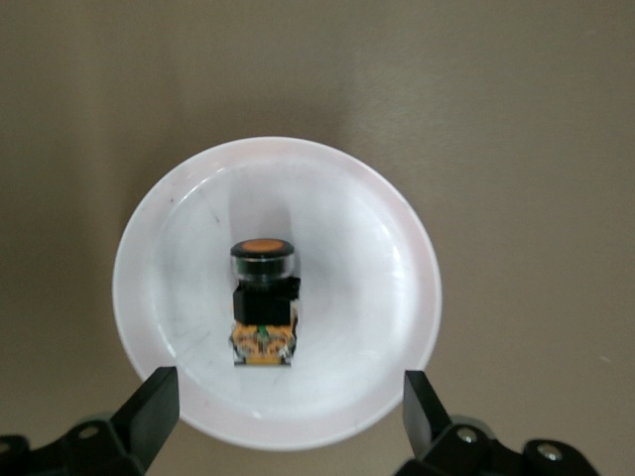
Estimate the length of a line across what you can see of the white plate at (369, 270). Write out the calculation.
Real size ≈ 18.6 cm
Edge pixels: (163, 178), (392, 407)
Size in pixels = √((392 − 163)² + (407 − 178)²) = 324 px
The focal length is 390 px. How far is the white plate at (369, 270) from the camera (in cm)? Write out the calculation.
Depth = focal length × real size ÷ size in pixels = 390 × 18.6 ÷ 324 = 22.4 cm
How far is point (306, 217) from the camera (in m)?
0.223
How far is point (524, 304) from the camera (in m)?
0.234
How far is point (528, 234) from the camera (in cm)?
22.6
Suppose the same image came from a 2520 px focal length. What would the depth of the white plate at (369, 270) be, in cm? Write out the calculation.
Depth = focal length × real size ÷ size in pixels = 2520 × 18.6 ÷ 324 = 144.7 cm
